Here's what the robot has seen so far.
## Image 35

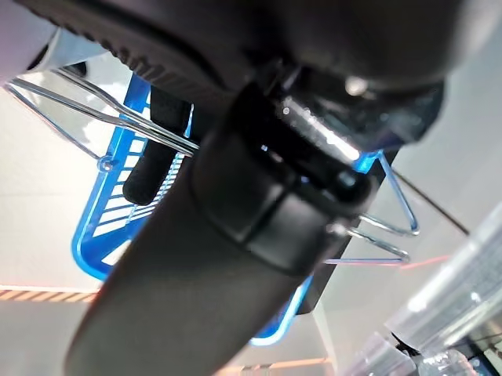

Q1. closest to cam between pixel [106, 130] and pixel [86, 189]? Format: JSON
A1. {"result": "pixel [106, 130]"}

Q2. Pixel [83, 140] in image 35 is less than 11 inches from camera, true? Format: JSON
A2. {"result": false}

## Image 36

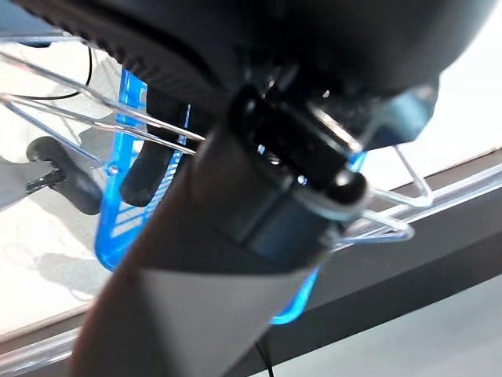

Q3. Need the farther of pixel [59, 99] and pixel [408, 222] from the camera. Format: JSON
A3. {"result": "pixel [408, 222]"}

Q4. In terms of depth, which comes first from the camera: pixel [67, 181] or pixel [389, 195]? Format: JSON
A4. {"result": "pixel [67, 181]"}

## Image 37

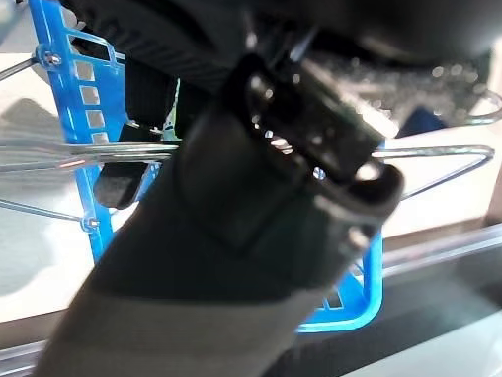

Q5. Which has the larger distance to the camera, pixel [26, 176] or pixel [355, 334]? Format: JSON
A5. {"result": "pixel [355, 334]"}

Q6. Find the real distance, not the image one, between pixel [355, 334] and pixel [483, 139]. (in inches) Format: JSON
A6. {"result_in": 25.9}

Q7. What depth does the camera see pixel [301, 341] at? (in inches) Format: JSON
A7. {"result_in": 25.5}

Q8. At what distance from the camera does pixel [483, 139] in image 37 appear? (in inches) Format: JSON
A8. {"result_in": 33.2}

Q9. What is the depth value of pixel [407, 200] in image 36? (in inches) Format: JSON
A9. {"result_in": 21.9}

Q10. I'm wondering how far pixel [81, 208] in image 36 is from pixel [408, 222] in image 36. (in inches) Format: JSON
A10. {"result_in": 27.0}

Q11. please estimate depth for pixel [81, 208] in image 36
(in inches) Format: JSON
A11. {"result_in": 19.7}

